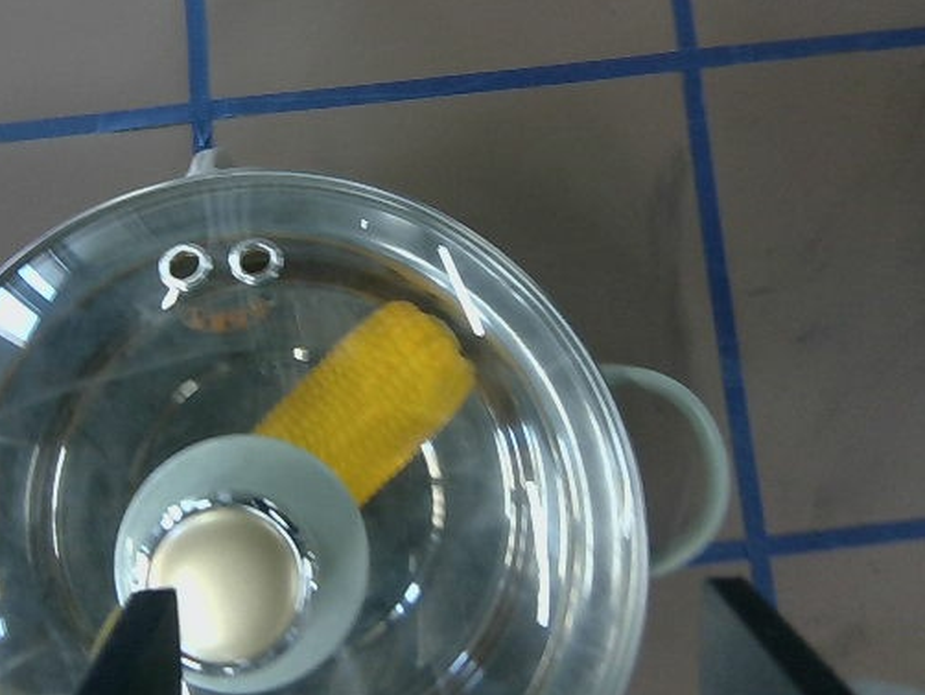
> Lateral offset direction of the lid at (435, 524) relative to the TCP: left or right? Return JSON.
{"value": "right"}
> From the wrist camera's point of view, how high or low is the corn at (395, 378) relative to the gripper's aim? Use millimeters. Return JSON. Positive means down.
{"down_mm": -11}
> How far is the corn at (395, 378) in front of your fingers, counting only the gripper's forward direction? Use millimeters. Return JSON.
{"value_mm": 152}
